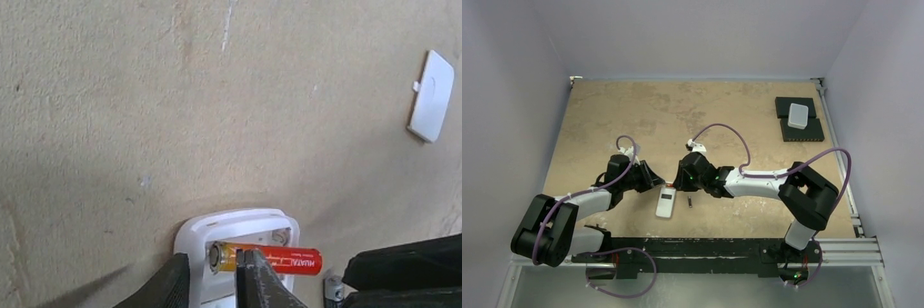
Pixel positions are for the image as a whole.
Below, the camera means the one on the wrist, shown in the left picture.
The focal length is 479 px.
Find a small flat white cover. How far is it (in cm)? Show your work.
Position in the image: (432, 111)
Edge pixels: (419, 138), (441, 56)
Span in the image = √((441 - 419)² + (138 - 56)²) = 85 px
True span ≈ 5.1 cm
Distance = focal length · true span / span in the image = 479 · 5.1 / 85 = 28.7 cm
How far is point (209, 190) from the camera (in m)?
0.171
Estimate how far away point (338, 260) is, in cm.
24.6
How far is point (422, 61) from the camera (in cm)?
27.5
